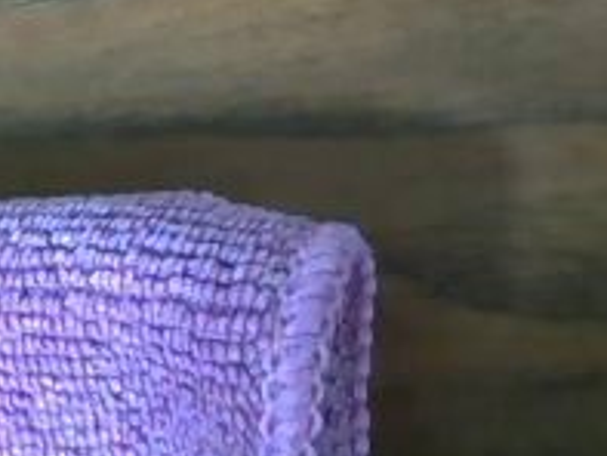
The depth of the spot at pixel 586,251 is 4.1 in.
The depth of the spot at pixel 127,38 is 4.9 in.
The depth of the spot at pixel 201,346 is 3.8 in.
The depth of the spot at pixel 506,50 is 4.3 in.
